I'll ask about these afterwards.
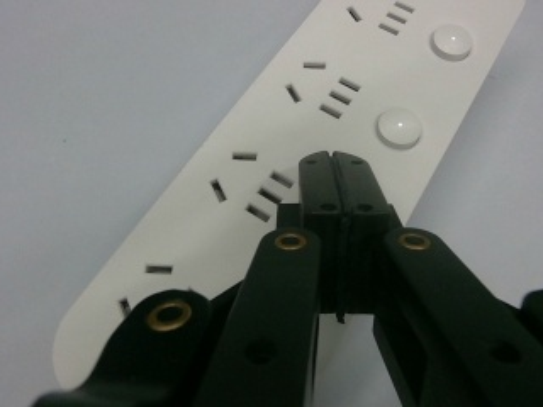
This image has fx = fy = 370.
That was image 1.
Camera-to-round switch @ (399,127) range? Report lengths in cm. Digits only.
12.5
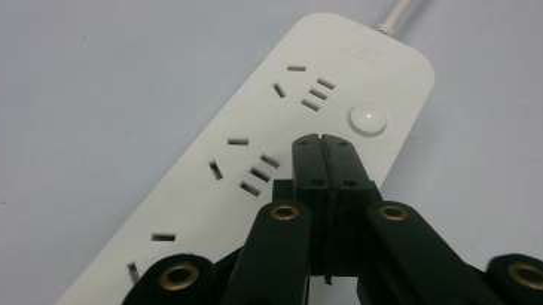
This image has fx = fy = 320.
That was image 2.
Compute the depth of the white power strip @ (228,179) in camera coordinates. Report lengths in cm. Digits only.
12.0
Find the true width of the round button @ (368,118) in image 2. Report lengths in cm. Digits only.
1.5
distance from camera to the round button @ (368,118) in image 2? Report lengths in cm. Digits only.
13.1
